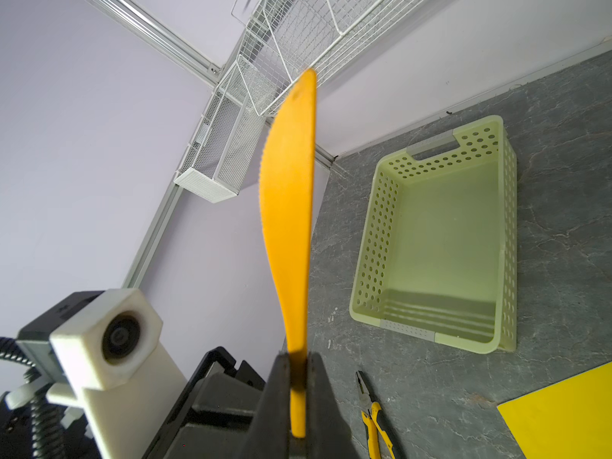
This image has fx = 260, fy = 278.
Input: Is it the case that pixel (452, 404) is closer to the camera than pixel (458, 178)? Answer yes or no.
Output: yes
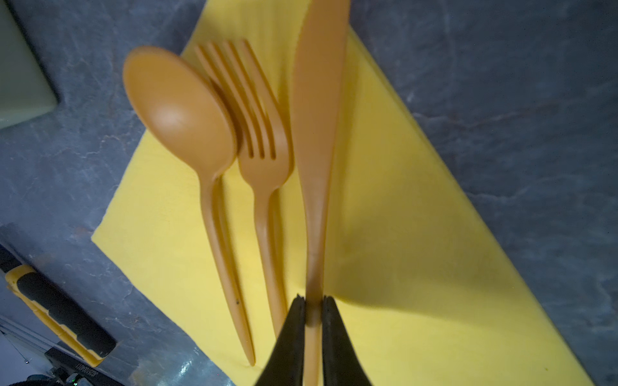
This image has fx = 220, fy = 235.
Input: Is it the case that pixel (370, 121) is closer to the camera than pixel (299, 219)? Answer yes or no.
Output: yes
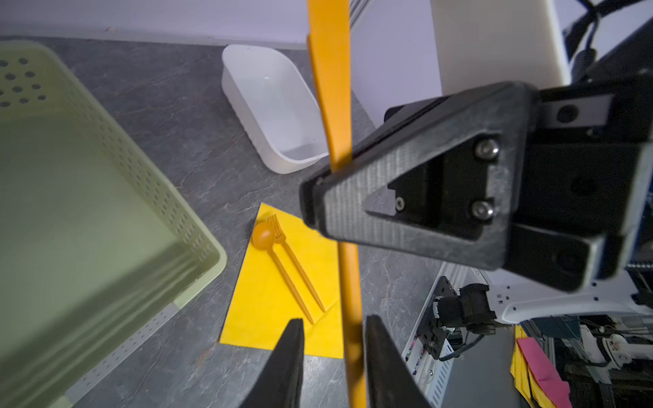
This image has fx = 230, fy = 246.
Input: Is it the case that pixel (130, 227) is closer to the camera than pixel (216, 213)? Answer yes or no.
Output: yes
